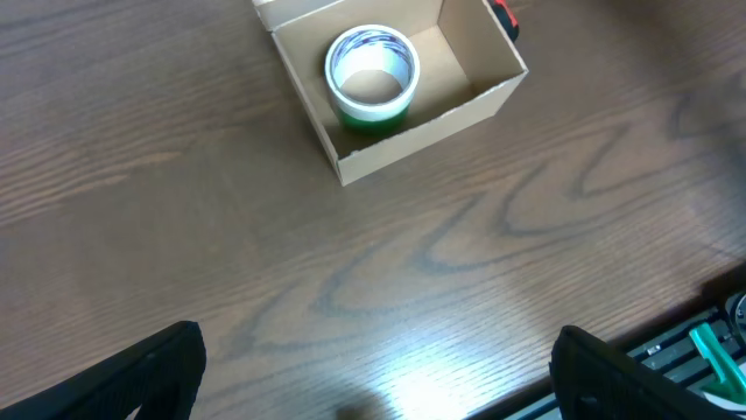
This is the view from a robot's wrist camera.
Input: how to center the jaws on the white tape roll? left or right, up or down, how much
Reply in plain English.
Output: Needs 0.005 metres left and 0.052 metres up to point at the white tape roll.
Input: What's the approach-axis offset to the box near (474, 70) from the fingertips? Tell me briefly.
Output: Approx. 0.370 metres.
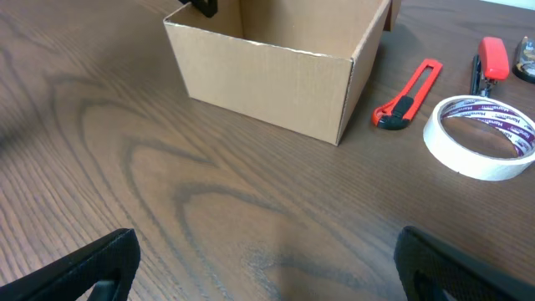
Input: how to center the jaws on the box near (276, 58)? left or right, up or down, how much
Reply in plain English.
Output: Needs 0.008 metres right and 0.046 metres up to point at the box.
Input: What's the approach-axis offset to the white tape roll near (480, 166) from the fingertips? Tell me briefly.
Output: Approx. 0.135 metres.
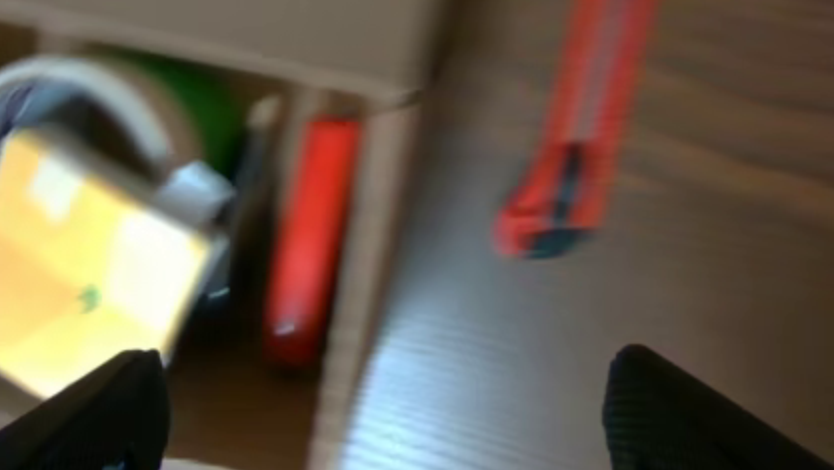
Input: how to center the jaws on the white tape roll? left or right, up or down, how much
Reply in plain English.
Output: Needs 0.098 metres left and 0.004 metres up to point at the white tape roll.
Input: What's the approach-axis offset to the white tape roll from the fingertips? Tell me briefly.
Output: Approx. 0.139 metres.
